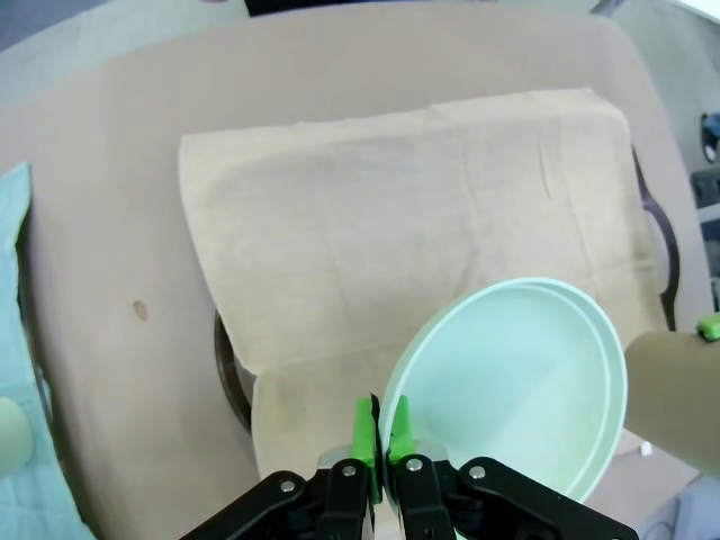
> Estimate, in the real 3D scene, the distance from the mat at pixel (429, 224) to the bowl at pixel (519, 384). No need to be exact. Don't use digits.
Seventeen centimetres
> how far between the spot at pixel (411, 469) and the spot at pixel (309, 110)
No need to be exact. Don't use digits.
Twenty-nine centimetres
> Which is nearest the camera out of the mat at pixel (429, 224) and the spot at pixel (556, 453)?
The spot at pixel (556, 453)
